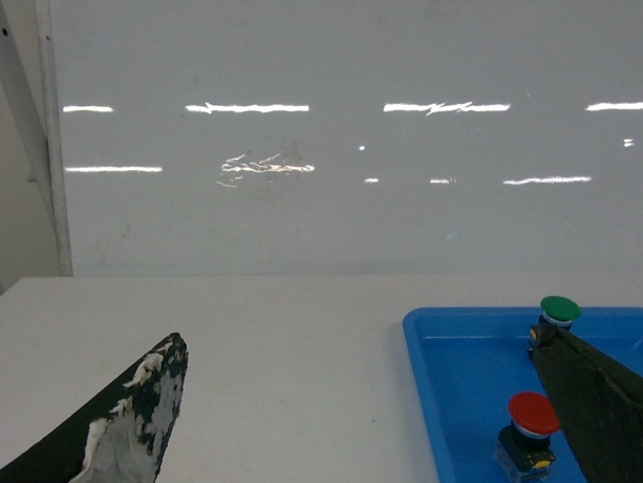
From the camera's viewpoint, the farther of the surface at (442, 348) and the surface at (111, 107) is the surface at (111, 107).
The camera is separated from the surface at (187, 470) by 14.3 in.
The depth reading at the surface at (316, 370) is 18.4 in.
